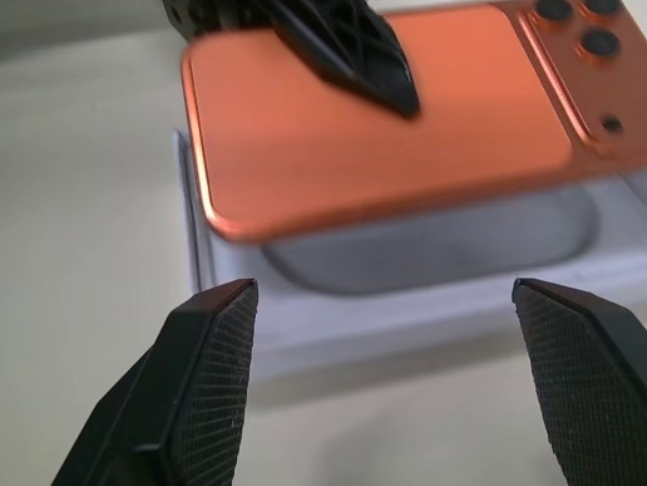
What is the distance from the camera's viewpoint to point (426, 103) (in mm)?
153

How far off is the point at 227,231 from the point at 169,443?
8.2 cm

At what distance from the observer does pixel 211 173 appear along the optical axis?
5.54 inches

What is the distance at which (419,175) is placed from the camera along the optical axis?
142mm

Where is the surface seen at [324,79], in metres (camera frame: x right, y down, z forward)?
(0.000, -0.050, 0.153)

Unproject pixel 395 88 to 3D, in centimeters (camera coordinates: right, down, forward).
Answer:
(2.2, -4.6, 15.0)

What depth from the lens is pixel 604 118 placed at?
158 millimetres

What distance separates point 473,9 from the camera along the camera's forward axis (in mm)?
174

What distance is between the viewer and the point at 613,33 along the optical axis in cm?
17.3

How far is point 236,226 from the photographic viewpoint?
13.4cm

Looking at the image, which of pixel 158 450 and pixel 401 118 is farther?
pixel 401 118

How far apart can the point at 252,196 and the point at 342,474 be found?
0.082 m

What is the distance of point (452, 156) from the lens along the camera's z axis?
14.5 centimetres

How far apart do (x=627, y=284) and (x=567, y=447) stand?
0.130 m

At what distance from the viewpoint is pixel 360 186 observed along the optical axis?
5.48 inches

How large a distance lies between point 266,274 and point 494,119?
0.093 metres

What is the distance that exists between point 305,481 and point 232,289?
75 mm

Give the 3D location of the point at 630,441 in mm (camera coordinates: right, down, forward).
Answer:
(39, 25, 61)
